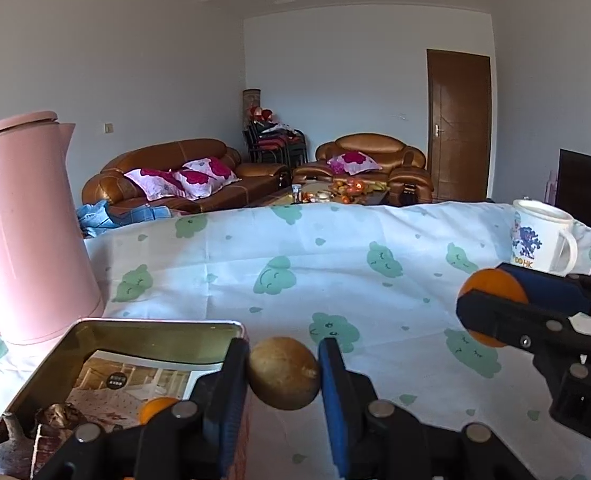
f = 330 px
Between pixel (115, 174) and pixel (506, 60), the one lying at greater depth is pixel (506, 60).
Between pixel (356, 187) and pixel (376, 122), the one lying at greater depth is pixel (376, 122).
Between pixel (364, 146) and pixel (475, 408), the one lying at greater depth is pixel (364, 146).
